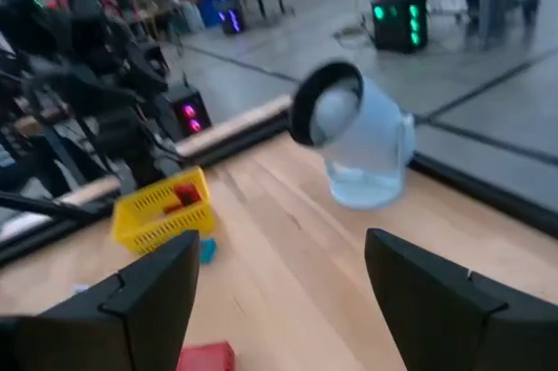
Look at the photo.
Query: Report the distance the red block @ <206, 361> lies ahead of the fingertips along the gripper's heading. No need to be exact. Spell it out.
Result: Fifteen centimetres.
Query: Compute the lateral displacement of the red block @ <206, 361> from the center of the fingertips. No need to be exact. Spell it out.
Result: Six centimetres left.
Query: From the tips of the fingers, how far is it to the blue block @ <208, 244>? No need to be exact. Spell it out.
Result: Thirty-eight centimetres.
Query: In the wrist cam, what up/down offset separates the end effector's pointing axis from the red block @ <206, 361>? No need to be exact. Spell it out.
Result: Twenty-one centimetres down.
